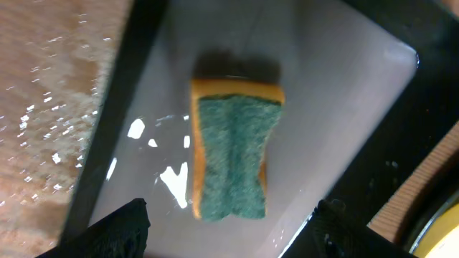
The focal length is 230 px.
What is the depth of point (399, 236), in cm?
24.1
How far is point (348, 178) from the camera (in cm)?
18.7
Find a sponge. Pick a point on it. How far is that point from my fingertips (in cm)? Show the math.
Where the fingertips would meet: at (228, 211), depth ≈ 9.5 cm
Sponge: at (237, 104), depth ≈ 12.8 cm
Forward = object depth - fingertip depth = 12.8 - 9.5 = 3.3 cm
Right of the fingertips ≈ 0.4 cm
Down from the fingertips ≈ -4.7 cm
Distance = √(forward² + right² + down²) = √(3.3² + 0.4² + (-4.7)²) = 5.8 cm
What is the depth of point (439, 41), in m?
0.14
